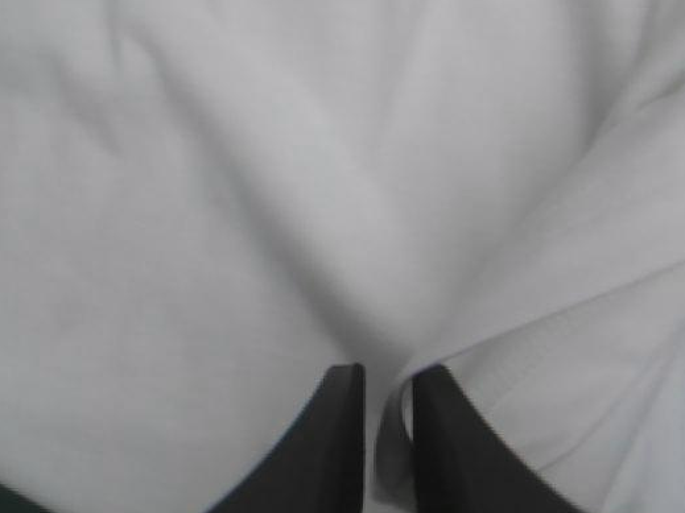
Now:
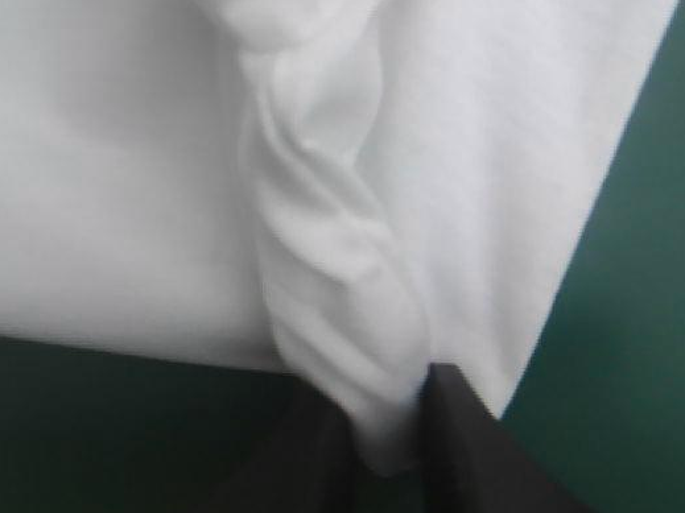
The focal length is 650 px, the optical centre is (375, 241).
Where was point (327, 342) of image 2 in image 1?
out of view
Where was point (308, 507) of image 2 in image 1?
on the gripper
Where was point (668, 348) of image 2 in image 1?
out of view
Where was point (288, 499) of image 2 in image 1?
on the gripper
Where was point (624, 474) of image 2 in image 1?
out of view
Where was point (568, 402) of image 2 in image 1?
out of view
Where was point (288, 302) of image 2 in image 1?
out of view
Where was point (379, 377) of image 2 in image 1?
out of view
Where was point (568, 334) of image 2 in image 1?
out of view
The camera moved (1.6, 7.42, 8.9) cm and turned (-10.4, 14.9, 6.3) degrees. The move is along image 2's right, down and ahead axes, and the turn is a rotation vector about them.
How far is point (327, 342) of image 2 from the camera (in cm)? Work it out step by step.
In image 1: out of view, so can't triangulate
Depth by eye ≈ 10.6 cm
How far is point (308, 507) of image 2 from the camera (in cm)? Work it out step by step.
In image 1: it moves with the camera, so can't triangulate
Depth by eye ≈ 7.4 cm
